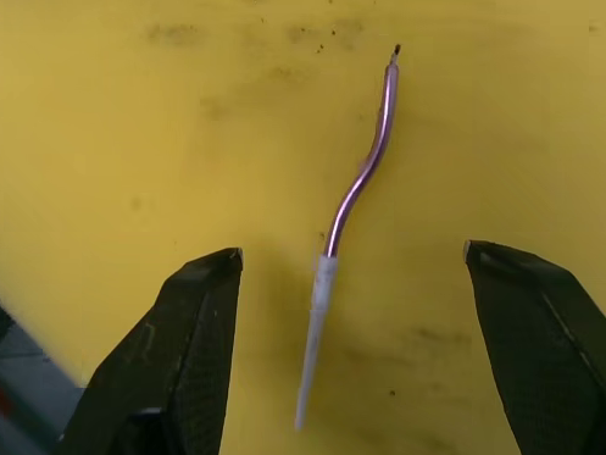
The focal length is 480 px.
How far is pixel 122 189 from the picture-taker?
0.112 meters

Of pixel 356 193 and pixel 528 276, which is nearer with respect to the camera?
pixel 528 276

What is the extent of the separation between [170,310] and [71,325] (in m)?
0.055

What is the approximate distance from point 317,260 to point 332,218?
0.033ft

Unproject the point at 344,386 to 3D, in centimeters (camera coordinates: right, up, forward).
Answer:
(1.0, -3.7, 11.2)

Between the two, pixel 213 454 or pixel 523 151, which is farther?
pixel 523 151

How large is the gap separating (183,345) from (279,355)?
0.048 m

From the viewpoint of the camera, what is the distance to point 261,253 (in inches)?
4.38

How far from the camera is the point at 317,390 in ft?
0.369

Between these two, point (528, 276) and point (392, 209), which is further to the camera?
point (392, 209)

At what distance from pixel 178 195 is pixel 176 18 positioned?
41 mm

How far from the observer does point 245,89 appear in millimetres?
110

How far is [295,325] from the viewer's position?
11.2 centimetres

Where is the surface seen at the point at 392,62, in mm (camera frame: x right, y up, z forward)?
(20, 38, 107)

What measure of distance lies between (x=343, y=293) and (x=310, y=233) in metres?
0.016

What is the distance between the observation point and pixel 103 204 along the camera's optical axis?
0.112 m

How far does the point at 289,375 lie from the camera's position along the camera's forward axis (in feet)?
0.368

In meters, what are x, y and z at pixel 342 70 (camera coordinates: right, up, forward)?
(0.009, 0.036, 0.108)

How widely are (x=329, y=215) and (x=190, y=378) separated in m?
0.053

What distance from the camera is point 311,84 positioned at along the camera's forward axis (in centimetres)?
10.9

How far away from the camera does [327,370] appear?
0.112 meters
